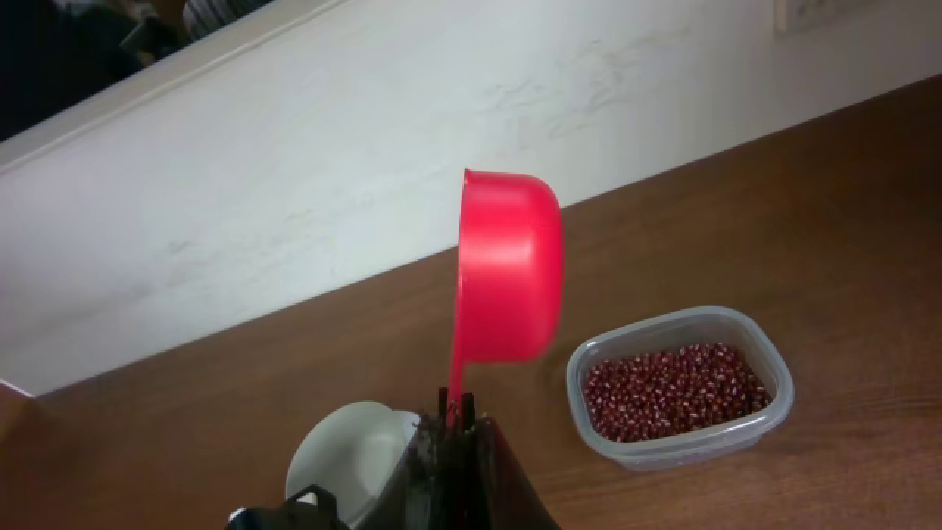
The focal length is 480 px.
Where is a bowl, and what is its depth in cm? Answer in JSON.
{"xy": [698, 324], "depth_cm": 41.5}
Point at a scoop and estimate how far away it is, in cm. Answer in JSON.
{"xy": [508, 304], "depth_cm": 9.7}
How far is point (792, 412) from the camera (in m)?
0.394
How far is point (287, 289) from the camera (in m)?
0.791
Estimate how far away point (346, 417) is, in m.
0.471
